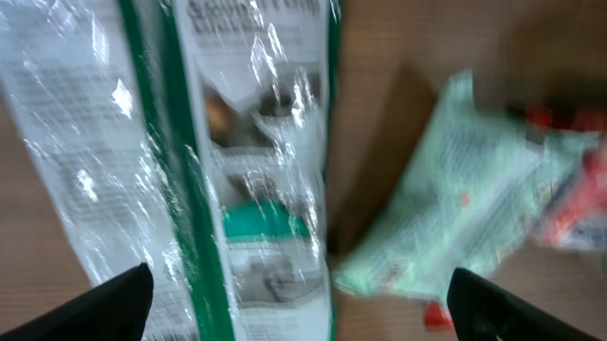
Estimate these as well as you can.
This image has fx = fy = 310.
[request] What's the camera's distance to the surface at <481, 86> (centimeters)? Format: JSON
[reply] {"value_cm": 15.4}
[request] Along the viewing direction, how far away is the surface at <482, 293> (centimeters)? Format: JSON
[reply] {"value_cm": 7.8}
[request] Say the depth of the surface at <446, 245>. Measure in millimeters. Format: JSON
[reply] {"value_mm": 155}
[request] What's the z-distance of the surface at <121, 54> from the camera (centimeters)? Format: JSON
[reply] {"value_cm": 12.1}
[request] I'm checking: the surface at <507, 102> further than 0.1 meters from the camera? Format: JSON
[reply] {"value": true}
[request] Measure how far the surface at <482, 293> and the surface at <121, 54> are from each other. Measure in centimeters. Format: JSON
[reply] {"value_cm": 14.7}
